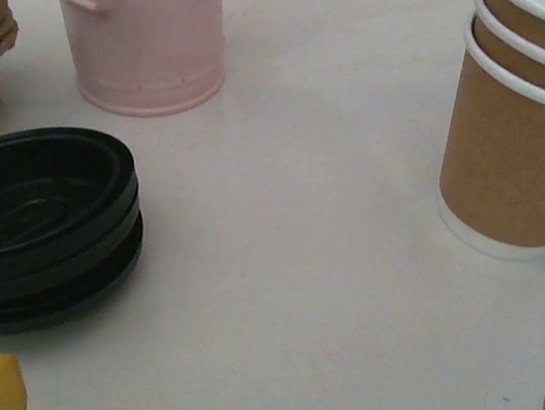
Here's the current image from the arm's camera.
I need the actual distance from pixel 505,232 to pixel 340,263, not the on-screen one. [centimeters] 7.4 centimeters
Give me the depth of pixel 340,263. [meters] 0.238 meters
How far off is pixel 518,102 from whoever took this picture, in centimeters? 18.6 centimeters
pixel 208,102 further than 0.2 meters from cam yes
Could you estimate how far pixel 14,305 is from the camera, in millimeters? 179 millimeters
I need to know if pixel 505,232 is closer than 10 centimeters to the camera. no
